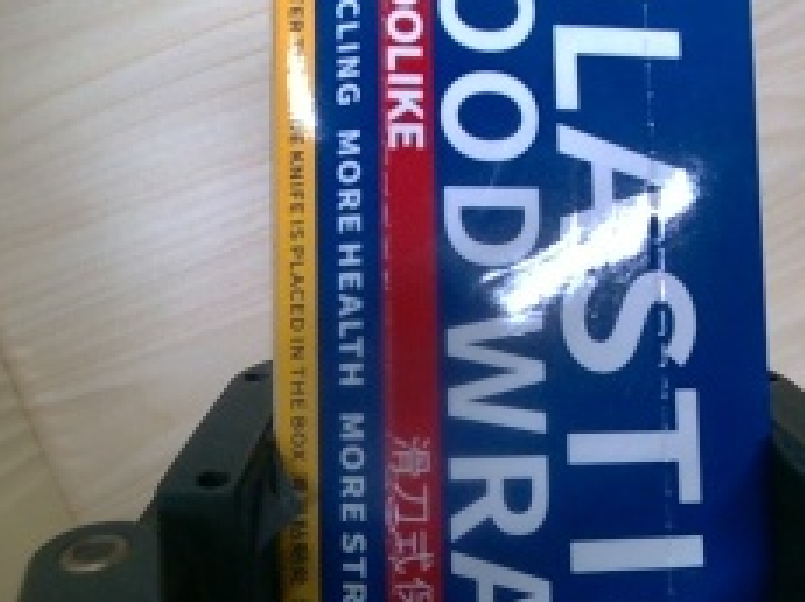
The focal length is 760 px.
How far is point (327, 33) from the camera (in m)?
0.085
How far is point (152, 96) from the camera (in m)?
0.283
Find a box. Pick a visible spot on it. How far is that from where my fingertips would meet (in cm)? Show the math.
Where the fingertips would meet: at (492, 414), depth ~ 11.4 cm
Box: at (526, 418), depth ~ 8.3 cm
Ahead = object depth - fingertip depth = 8.3 - 11.4 = -3.1 cm
Right of the fingertips ~ 0.1 cm
Down from the fingertips ~ -0.2 cm
Total distance = sqrt(ahead**2 + right**2 + down**2) = sqrt((-3.1)**2 + 0.1**2 + (-0.2)**2) = 3.1 cm
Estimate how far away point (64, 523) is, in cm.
27.5
